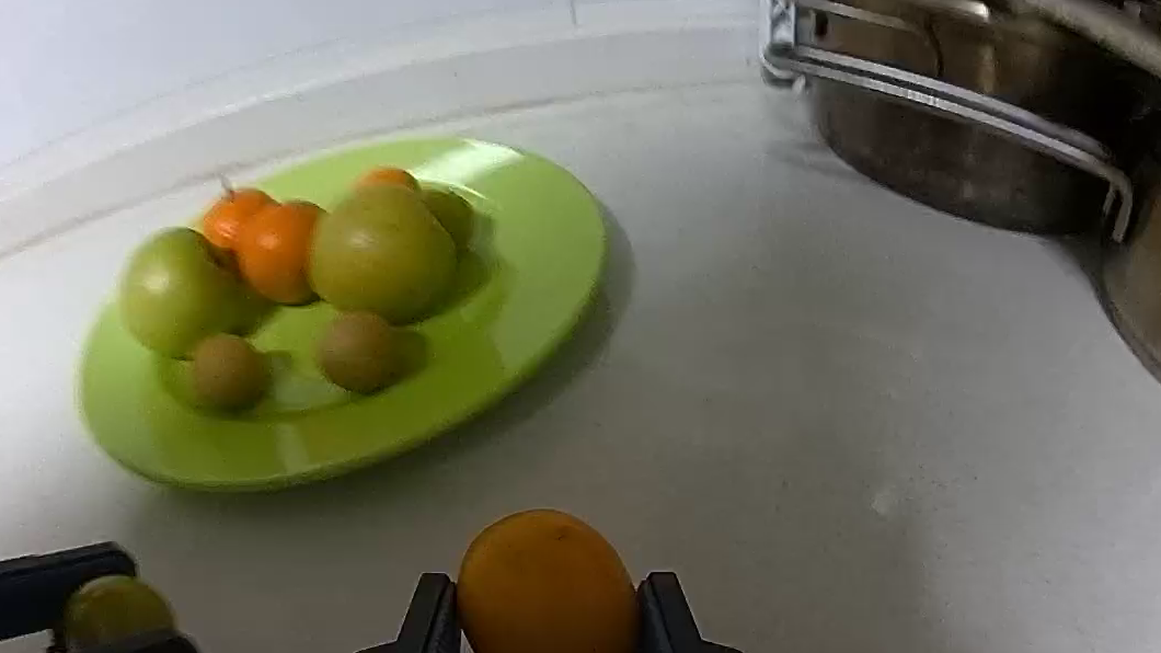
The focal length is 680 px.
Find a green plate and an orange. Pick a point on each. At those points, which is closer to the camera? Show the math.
Green plate: pixel (527, 276), depth ~ 23.9 cm
Orange: pixel (545, 593), depth ~ 10.5 cm
Comparison: 10.5 < 23.9
Answer: orange
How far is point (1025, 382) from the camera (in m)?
0.196
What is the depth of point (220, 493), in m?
0.198
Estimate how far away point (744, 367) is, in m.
0.214
